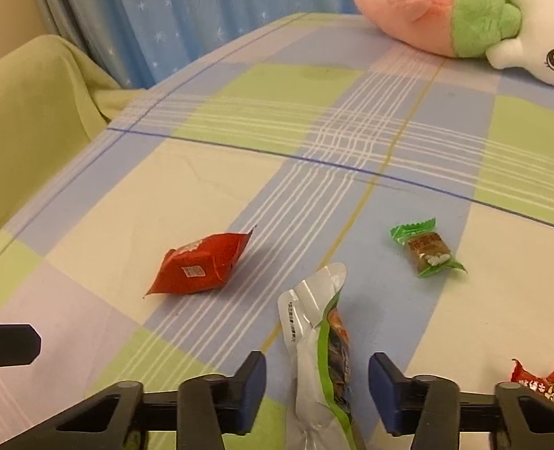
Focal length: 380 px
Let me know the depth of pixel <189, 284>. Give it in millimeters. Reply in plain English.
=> About 225 millimeters.
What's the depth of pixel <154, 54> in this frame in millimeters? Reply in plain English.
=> Around 1061 millimeters.
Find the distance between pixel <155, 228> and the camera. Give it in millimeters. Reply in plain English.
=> Its depth is about 286 millimeters.
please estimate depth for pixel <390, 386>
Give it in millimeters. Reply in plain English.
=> Maybe 95 millimeters.
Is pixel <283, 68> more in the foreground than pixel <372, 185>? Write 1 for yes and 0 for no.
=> 0
